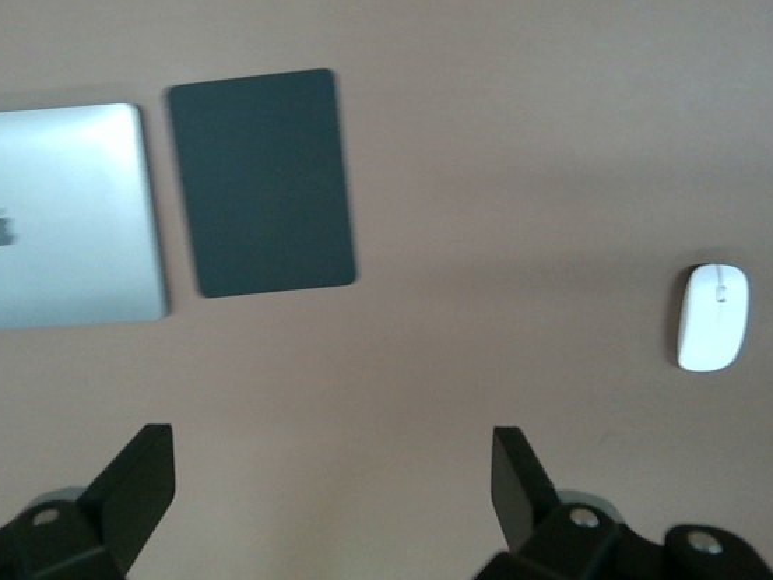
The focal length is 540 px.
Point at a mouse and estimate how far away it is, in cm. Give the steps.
Pixel: (713, 315)
Edge pixels: (707, 370), (720, 263)
Size in the image = √((720 - 707)² + (370 - 263)²) = 108 px
Real size ≈ 11.1 cm
Distance from the camera = focal length · real size / size in the image = 540 · 11.1 / 108 = 55.5 cm
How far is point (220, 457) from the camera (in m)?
0.585
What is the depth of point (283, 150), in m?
0.514
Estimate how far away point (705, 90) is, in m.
0.504
